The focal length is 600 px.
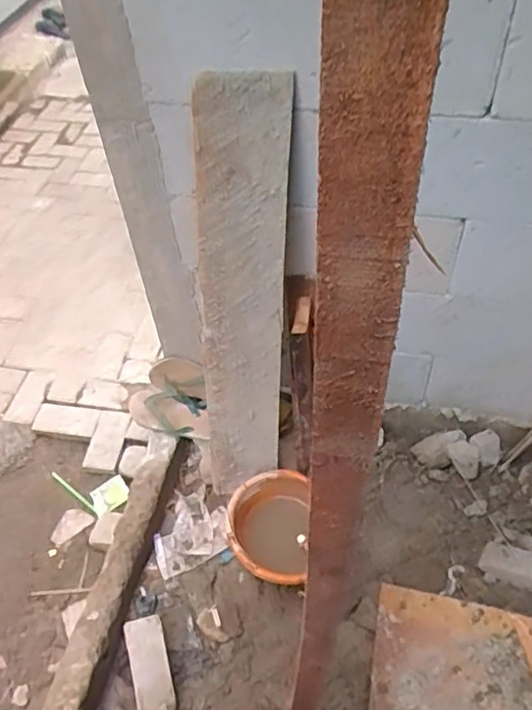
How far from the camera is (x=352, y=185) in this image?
0.21m

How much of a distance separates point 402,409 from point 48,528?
1.08m

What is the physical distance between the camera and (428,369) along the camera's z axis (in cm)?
150.8

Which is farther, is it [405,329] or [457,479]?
[457,479]

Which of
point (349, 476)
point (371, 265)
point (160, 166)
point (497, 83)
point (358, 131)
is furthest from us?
point (160, 166)

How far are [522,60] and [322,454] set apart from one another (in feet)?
2.83

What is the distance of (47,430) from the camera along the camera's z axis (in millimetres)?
1909

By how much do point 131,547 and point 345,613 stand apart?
0.51 m

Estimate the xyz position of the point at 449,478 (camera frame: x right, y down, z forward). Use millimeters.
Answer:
(488, 328, 1599)

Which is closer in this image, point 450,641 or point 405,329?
point 450,641

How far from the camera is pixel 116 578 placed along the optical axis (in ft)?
4.44

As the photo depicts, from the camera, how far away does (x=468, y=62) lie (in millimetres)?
937

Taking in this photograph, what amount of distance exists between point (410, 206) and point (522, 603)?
54.92 inches

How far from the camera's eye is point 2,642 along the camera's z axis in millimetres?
1526

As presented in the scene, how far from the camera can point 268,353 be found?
1312mm

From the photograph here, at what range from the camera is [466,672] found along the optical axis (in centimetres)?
119.0

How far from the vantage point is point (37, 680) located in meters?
1.48

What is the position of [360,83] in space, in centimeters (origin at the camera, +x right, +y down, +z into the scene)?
(2.9, -8.3, 18.4)

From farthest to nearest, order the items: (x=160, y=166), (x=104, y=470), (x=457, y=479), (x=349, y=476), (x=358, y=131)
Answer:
(x=104, y=470)
(x=457, y=479)
(x=160, y=166)
(x=349, y=476)
(x=358, y=131)

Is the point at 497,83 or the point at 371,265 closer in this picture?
the point at 371,265

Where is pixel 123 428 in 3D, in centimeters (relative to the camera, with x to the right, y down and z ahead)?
(-45.4, 23.4, 189.3)

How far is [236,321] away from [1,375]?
44.43 inches

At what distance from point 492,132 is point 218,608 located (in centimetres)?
116.2
